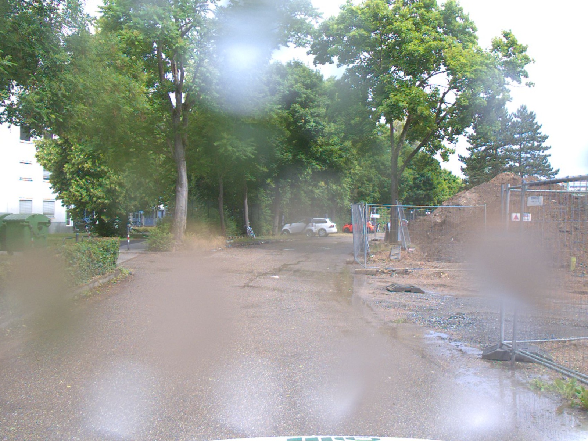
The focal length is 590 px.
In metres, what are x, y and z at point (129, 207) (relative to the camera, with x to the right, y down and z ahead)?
(-10.66, -0.83, 38.62)

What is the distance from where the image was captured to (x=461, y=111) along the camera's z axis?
22107 millimetres

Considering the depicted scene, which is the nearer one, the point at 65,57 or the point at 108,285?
the point at 65,57

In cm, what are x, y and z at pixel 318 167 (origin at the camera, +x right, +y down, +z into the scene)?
(155, -320, 3745)

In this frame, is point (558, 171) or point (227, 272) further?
point (558, 171)

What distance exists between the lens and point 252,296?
1278 centimetres

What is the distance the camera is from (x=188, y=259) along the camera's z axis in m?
22.8

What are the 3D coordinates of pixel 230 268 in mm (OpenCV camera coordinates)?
(-2071, 1488, 19358)

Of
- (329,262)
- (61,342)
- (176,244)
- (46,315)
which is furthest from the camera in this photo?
(176,244)

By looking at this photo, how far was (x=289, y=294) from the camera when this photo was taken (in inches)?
511

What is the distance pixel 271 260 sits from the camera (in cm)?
2289

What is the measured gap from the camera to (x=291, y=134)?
35517 millimetres

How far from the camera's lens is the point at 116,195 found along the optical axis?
3759 cm

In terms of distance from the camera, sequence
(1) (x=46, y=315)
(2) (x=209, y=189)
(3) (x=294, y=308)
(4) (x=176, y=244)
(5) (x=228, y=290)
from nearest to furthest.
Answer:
(1) (x=46, y=315), (3) (x=294, y=308), (5) (x=228, y=290), (4) (x=176, y=244), (2) (x=209, y=189)

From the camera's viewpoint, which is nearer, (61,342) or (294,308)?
(61,342)

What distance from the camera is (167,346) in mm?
7744

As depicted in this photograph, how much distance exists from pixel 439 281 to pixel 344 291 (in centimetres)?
363

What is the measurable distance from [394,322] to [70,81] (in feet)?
21.1

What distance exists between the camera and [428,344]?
26.3ft

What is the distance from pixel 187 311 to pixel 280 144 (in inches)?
1003

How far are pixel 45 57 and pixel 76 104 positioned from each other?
0.98m

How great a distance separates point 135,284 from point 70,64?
614 cm

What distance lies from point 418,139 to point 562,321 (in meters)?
18.0
